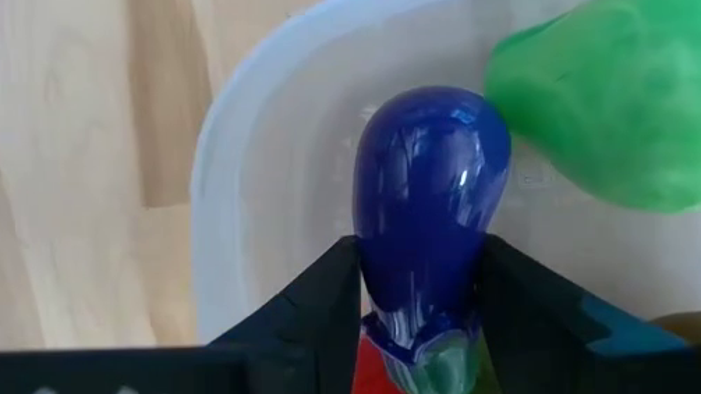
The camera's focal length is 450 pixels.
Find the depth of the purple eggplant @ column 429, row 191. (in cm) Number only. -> 8.7
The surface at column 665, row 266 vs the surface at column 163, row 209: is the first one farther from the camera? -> No.
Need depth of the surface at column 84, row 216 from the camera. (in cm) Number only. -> 15.8
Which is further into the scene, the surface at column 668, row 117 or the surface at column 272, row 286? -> surface at column 272, row 286
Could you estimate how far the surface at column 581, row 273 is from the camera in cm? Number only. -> 13.4
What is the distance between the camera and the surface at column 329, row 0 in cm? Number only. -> 12.7
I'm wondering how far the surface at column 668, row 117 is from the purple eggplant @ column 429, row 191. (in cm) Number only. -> 4.6
